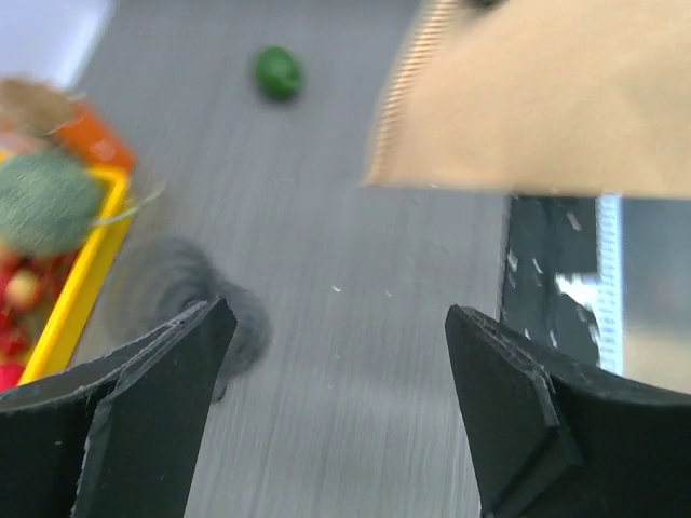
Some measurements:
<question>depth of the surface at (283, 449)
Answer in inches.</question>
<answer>18.1 inches</answer>
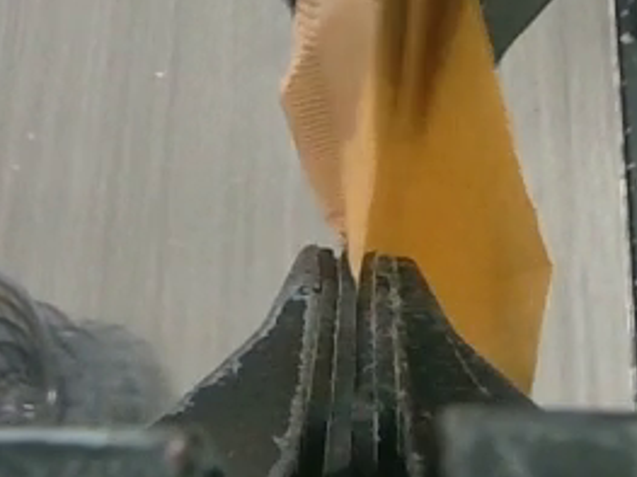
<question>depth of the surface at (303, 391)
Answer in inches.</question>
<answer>3.5 inches</answer>
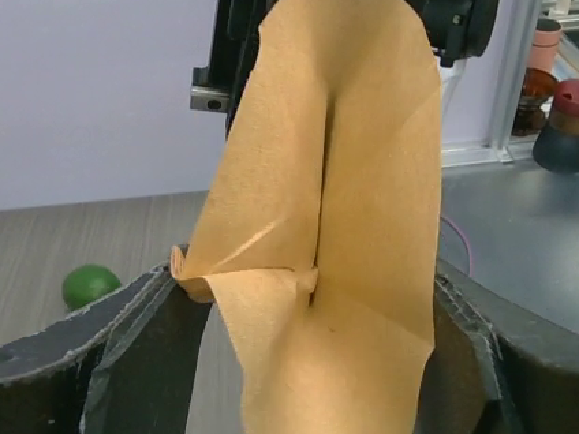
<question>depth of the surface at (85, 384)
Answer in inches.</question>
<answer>2.8 inches</answer>
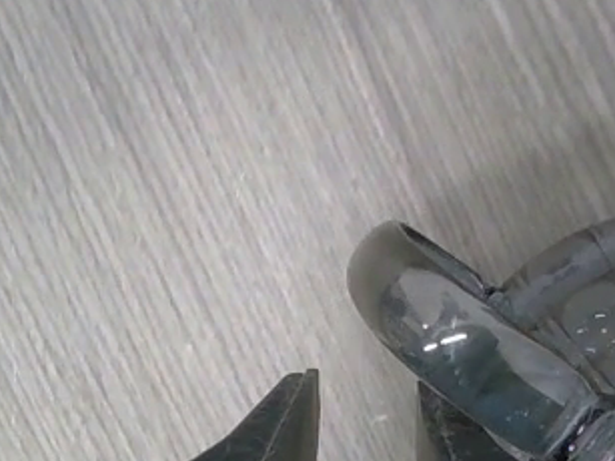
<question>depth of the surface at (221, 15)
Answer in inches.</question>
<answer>8.0 inches</answer>
